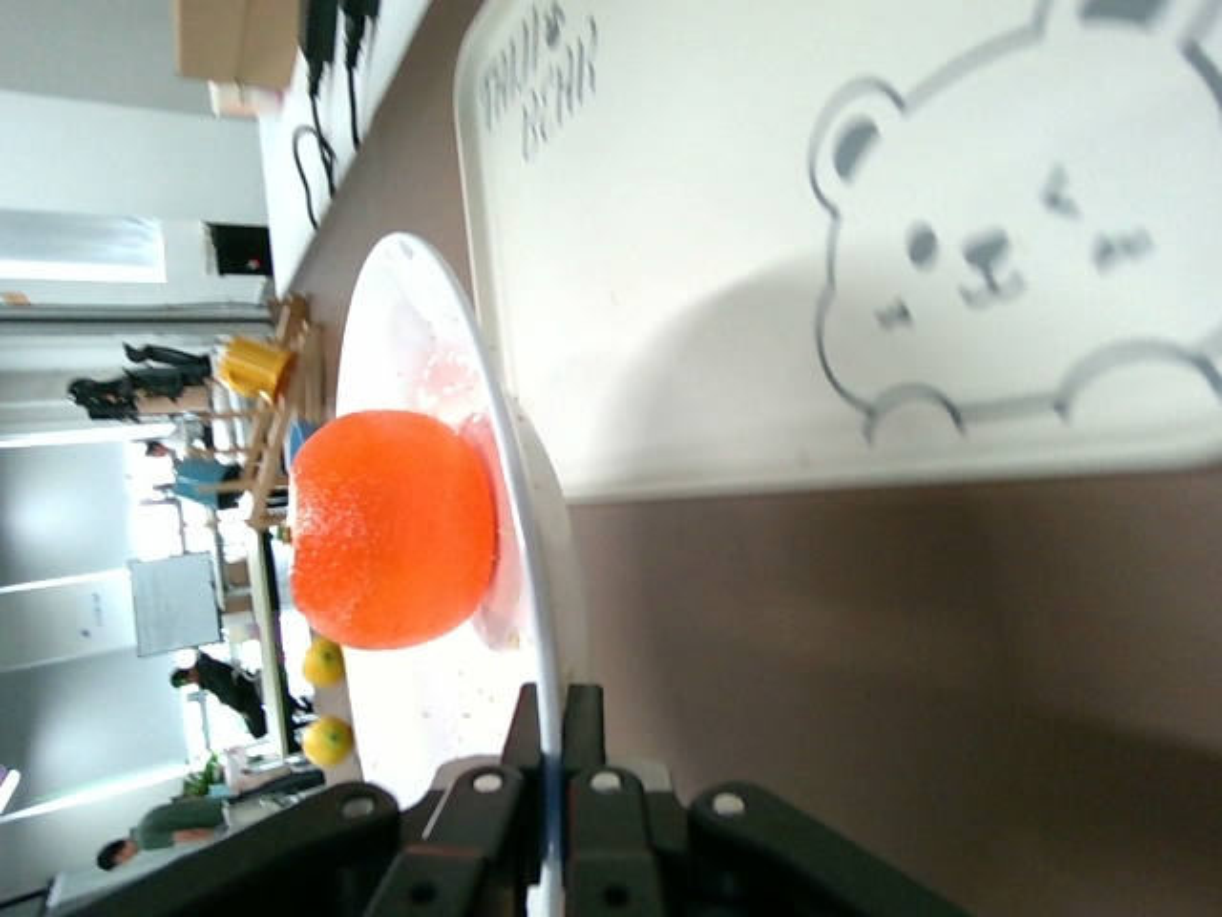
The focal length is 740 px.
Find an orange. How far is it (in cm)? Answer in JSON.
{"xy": [392, 495], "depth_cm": 20.2}
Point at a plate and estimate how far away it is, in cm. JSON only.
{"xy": [434, 702], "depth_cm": 26.9}
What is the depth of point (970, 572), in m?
0.19
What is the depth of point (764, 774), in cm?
27.3
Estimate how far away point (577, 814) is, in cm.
11.0
